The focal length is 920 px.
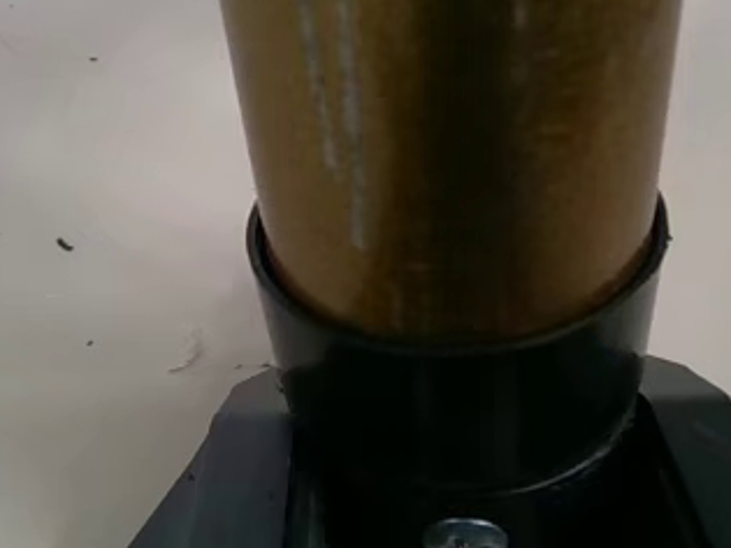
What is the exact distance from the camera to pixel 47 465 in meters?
0.101

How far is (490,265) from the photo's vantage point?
0.057 m

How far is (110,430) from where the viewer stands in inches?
4.07

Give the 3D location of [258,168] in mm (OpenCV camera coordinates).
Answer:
(-7, -7, 62)

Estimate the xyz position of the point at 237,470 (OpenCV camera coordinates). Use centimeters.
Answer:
(-1.0, 1.5, 7.1)

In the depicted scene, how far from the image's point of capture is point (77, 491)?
3.88 inches

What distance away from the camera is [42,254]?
12.3 centimetres

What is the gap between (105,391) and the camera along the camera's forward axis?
4.23 inches

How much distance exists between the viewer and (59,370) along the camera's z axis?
110mm

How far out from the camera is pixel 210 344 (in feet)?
0.369

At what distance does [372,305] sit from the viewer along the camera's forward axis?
0.061m

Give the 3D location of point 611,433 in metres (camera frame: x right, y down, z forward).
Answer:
(0.019, 0.012, 0.071)

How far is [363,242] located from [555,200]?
1.2cm
